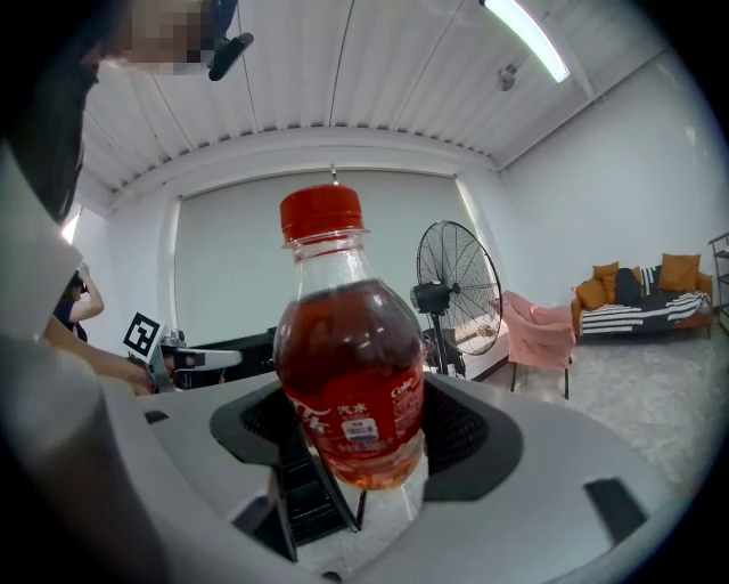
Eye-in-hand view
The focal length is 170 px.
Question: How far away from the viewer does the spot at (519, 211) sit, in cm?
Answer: 205.6 centimetres.

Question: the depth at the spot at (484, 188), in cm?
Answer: 200.7 centimetres.

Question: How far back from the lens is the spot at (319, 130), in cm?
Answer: 139.0 centimetres.

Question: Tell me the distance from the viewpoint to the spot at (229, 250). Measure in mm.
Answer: 1327 millimetres.

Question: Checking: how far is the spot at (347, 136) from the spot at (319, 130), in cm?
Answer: 30.6 centimetres.

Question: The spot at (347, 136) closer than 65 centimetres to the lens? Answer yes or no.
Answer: No.

